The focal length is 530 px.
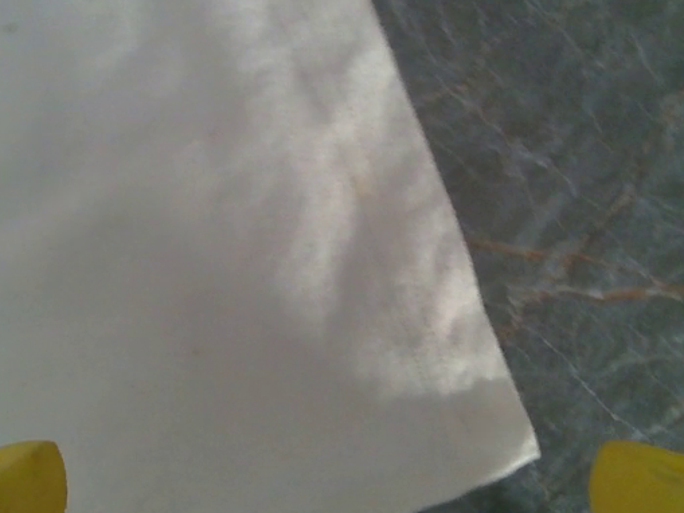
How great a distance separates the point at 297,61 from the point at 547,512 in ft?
0.480

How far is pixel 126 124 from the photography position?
5.15 inches

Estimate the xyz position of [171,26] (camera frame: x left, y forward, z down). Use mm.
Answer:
(43, 131, -58)

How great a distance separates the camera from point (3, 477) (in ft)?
0.246

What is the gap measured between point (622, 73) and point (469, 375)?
9.4cm

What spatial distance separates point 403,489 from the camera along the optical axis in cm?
14.8

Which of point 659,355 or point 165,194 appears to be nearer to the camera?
point 165,194

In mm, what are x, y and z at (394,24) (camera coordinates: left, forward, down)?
(-14, 139, -61)

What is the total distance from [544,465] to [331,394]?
67mm

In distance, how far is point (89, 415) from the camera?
134 millimetres

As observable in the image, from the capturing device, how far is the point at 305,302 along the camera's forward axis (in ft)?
0.460

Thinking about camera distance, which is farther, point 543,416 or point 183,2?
point 543,416

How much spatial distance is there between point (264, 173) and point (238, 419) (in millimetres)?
66

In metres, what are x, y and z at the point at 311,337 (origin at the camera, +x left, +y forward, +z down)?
(0.008, 0.141, 0.022)

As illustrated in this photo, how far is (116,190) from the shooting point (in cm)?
13.2

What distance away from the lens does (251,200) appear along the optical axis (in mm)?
136

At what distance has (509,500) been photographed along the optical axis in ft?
0.500

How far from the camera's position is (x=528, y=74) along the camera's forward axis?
14.5 centimetres

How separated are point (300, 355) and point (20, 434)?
0.075 m

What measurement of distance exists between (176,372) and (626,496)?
4.09 inches
